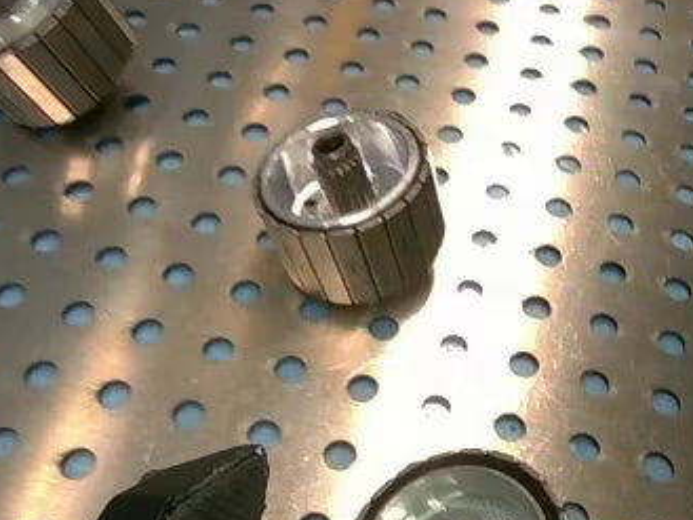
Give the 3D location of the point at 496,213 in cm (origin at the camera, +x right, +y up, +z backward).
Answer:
(3.6, 1.1, -19.8)

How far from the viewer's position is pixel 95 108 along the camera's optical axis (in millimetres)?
232

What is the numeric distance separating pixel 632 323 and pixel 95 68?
0.467 ft

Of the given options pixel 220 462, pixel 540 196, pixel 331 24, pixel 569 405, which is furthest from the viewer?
pixel 331 24

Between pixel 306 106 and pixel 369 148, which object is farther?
pixel 306 106

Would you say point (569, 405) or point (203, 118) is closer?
point (569, 405)

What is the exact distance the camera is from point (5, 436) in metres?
0.170

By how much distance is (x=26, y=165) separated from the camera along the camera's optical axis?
219 millimetres

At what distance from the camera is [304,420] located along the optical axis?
6.58 inches

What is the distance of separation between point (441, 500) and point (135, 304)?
93mm

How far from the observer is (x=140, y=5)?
261 millimetres

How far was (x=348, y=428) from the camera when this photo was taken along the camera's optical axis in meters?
0.165

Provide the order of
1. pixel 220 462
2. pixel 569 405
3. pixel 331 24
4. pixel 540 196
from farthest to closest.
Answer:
pixel 331 24 → pixel 540 196 → pixel 569 405 → pixel 220 462

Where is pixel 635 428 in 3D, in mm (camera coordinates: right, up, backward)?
(58, -34, -160)

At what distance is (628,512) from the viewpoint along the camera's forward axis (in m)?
0.149

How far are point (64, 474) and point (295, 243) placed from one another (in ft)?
0.207

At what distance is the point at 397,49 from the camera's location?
0.247 meters

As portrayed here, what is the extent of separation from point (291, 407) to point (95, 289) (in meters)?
0.055

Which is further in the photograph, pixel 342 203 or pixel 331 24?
pixel 331 24

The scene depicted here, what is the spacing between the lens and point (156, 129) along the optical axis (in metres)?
0.227

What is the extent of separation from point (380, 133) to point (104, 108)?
8.9 centimetres

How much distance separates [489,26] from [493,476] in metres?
0.165

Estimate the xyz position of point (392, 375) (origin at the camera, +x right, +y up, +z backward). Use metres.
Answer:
(0.010, -0.024, -0.171)
